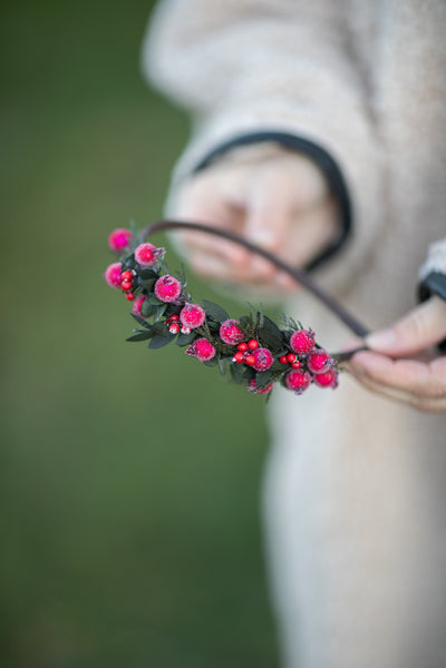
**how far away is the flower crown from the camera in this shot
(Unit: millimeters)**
about 443 mm

